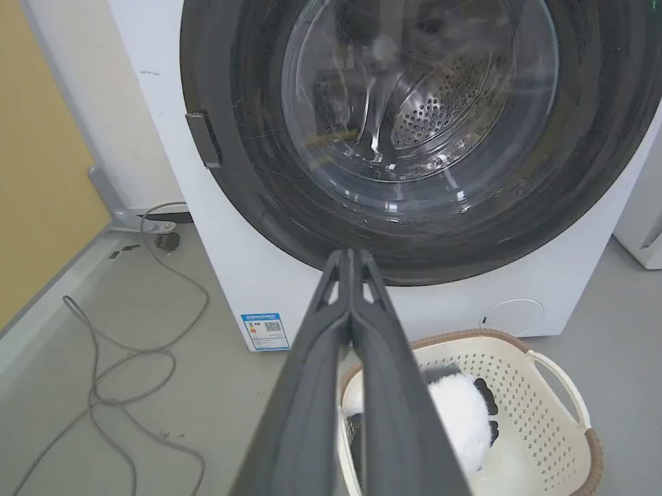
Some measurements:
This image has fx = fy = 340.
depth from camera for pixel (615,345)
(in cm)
around 60.7 centimeters
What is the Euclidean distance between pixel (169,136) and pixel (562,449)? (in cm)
around 62.7 centimeters
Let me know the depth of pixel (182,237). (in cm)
around 109.9 centimeters
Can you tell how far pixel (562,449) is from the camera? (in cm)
around 40.7 centimeters
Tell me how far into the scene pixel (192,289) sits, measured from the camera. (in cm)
around 89.7 centimeters
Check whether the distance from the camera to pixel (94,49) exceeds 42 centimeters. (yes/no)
yes
